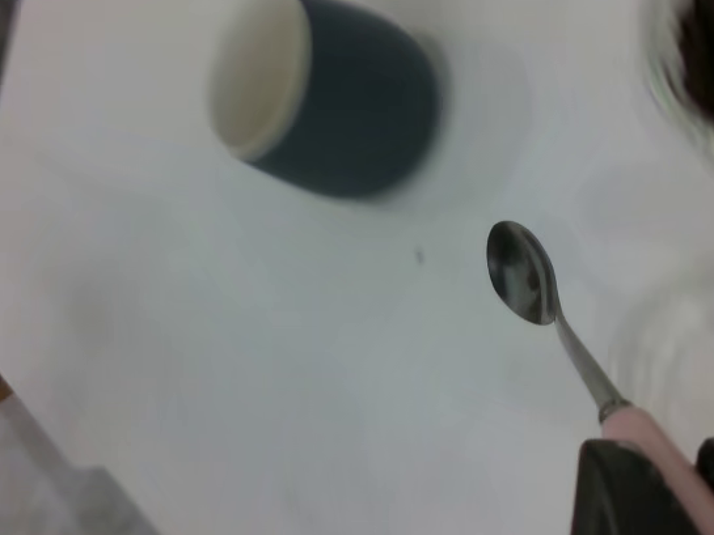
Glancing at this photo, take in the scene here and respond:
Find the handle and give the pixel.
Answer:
(684, 470)

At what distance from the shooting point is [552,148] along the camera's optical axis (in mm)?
347

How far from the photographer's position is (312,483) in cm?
43.9

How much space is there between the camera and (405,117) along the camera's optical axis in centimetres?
38.3

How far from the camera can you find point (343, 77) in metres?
0.351

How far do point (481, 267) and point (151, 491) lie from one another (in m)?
0.318

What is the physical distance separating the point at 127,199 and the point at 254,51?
29.6 cm

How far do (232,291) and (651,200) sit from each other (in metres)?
0.283

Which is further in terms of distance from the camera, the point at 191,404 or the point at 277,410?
the point at 191,404

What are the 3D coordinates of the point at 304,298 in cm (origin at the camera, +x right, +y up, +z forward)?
(-3.0, -1.8, 45.9)

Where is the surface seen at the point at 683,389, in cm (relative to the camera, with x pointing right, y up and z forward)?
(12.0, -4.5, 29.7)

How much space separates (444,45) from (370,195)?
0.085m

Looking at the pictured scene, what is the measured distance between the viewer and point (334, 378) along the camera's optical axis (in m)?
0.434

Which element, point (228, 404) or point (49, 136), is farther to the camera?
point (49, 136)

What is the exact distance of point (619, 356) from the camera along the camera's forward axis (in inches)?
12.44

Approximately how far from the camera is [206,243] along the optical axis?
1.780 ft

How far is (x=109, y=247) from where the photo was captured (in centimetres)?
64.6

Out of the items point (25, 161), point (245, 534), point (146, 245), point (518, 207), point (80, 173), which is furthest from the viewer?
point (25, 161)
